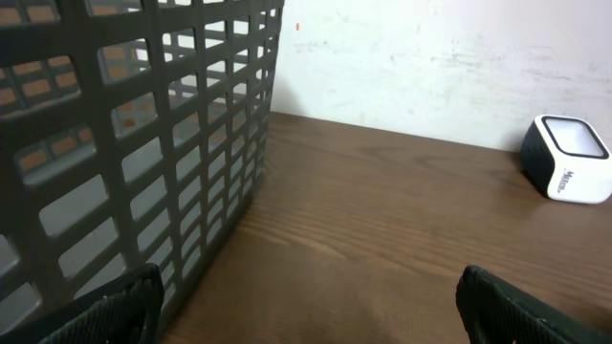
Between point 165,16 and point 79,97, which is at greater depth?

Of point 165,16 and point 79,97, the more distant from the viewpoint is point 165,16.

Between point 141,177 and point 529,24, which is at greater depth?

Of point 141,177 and point 529,24, the more distant from the viewpoint is point 529,24.

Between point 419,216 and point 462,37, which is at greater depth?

Of point 419,216 and point 462,37, the more distant from the viewpoint is point 462,37.

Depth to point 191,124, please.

Point 191,124 is at a depth of 17.9 cm.

